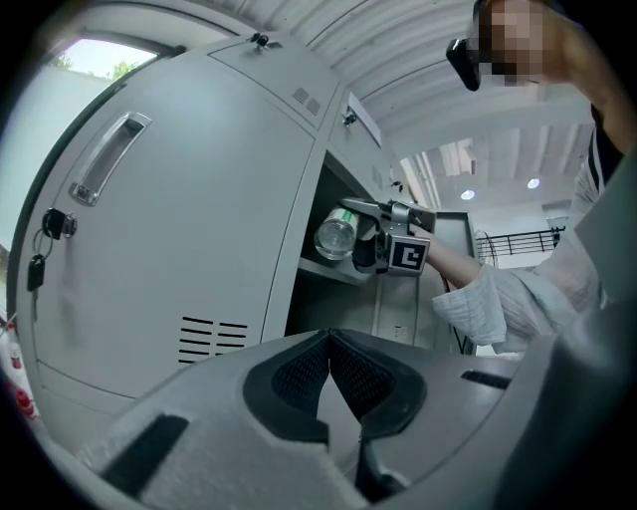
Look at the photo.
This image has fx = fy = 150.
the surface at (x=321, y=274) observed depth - 30 cm
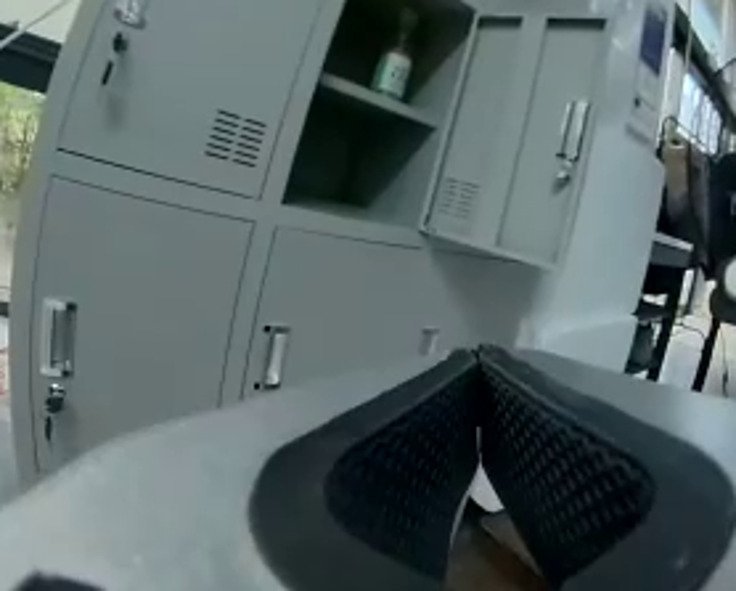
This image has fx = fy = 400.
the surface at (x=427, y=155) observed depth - 71 cm
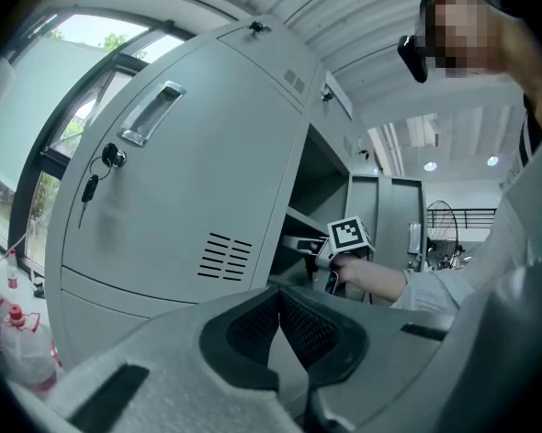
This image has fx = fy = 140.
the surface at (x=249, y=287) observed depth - 21 cm
